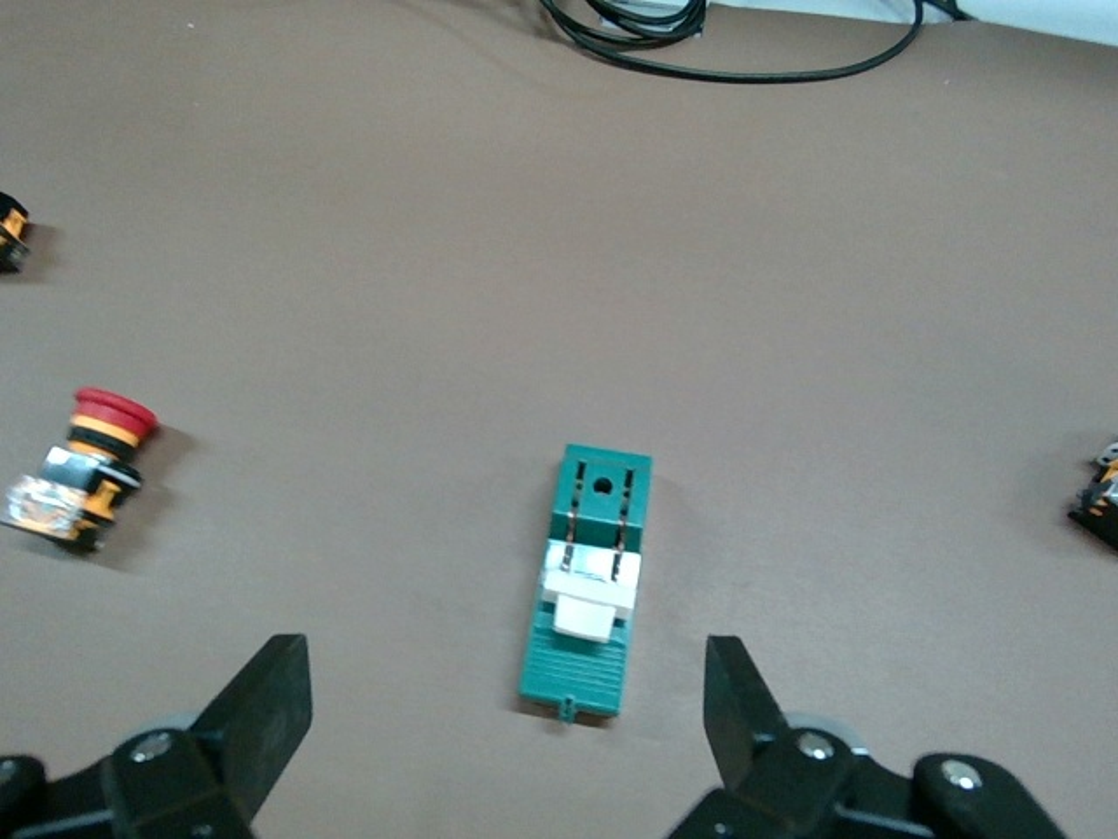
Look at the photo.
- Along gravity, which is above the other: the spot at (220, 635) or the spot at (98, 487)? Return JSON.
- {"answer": "spot at (98, 487)"}
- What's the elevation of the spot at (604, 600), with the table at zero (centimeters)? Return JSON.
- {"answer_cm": 4.9}
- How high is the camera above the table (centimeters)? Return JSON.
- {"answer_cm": 32.7}
